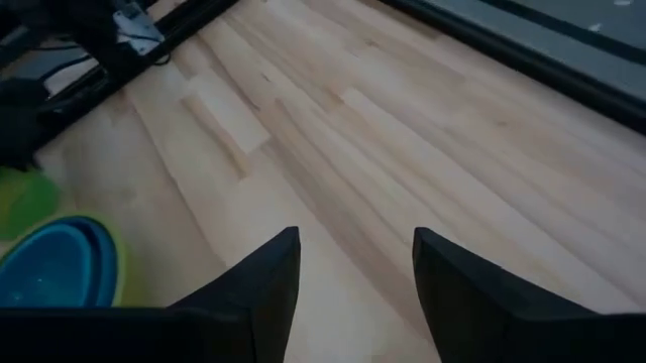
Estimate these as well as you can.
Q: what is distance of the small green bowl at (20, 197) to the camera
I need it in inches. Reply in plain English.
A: 19.1 inches.
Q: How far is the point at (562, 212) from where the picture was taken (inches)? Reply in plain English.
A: 11.1 inches from the camera.
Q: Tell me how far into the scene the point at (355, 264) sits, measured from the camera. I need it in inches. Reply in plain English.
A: 12.3 inches from the camera.
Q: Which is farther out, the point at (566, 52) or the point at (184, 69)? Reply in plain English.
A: The more distant is the point at (184, 69).
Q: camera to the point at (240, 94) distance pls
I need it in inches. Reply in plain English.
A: Maybe 18.4 inches.
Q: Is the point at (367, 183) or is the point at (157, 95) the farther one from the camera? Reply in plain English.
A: The point at (157, 95) is deeper.
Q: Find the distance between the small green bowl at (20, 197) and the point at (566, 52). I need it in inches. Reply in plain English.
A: approx 29.3 inches
